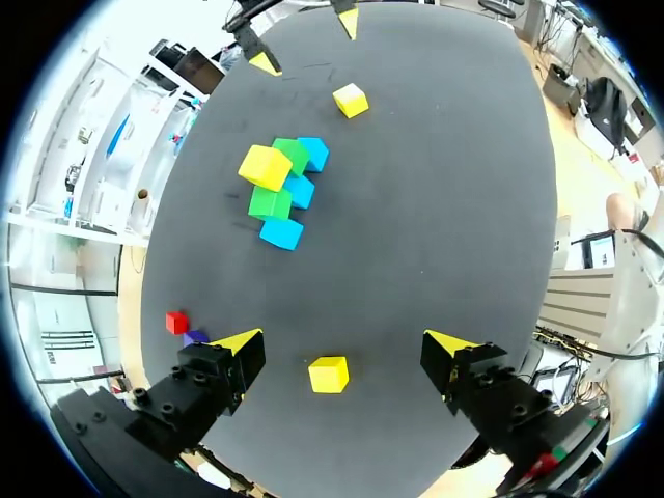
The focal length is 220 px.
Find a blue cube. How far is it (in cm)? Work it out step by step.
Pixel: (282, 233)
Opposite edges: (276, 245), (285, 220)
Size in the image = √((285 - 276)² + (245 - 220)²) = 27 px
Real size ≈ 2.6 cm
Distance = focal length · real size / size in the image = 220 · 2.6 / 27 = 21.2 cm
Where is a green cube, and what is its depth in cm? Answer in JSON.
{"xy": [292, 147], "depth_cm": 18.8}
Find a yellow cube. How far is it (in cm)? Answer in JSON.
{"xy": [266, 166], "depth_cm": 15.8}
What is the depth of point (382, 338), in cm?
20.5
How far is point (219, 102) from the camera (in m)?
0.340
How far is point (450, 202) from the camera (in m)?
0.199
